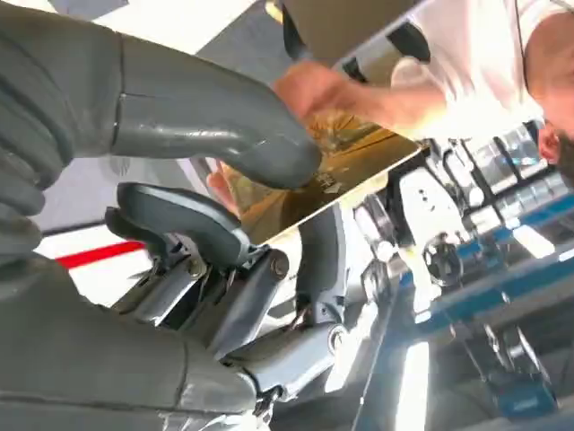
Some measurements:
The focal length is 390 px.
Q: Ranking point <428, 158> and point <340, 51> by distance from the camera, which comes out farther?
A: Point <428, 158>.
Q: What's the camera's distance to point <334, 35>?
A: 235 mm.
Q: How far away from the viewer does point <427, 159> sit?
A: 1939 mm.
